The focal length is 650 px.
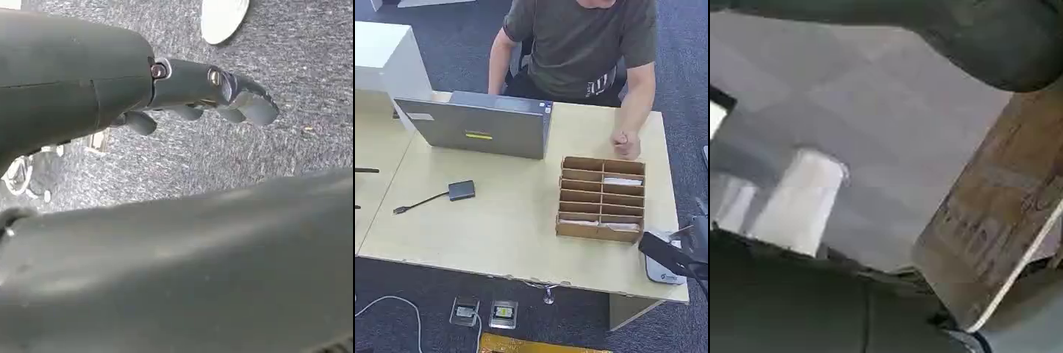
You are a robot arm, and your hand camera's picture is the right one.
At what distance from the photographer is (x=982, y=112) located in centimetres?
195.9

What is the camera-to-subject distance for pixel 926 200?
2855 millimetres

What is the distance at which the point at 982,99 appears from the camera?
6.185ft

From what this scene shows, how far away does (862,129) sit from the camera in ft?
7.928

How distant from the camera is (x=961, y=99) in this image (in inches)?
76.30
